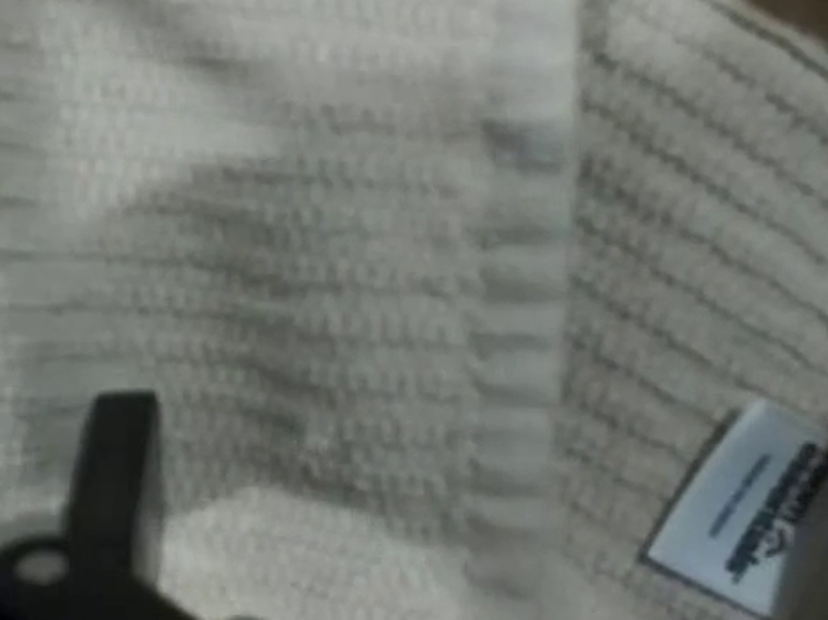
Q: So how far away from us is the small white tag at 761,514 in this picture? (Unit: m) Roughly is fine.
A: 0.17 m from the camera.
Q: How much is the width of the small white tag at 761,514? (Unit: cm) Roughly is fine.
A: About 2 cm, judging by the image.
